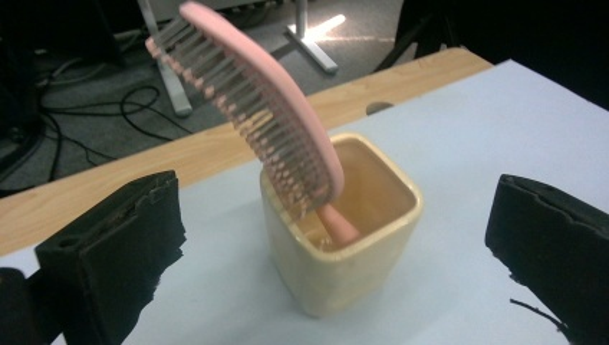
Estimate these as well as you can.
1. How much distance lies between pixel (x=150, y=130) and pixel (x=223, y=249), point to point? (Unit: inches) Reply in plain English.
Just about 45.7 inches.
2. depth from camera for pixel (x=549, y=249)
(Unit: inches) Reply in plain English.
Estimated at 2.8 inches.
3. What's the distance from my viewpoint to pixel (x=150, y=130)? (Unit: inches) Reply in plain English.
Roughly 50.1 inches from the viewpoint.
4. Find which of pixel (x=586, y=124) and pixel (x=171, y=319) lies farther from the camera. Reply in plain English.
Probably pixel (x=586, y=124).
5. Could you estimate how far pixel (x=318, y=150) is from the camera? (Unit: inches) Reply in plain English.
It's about 5.3 inches away.
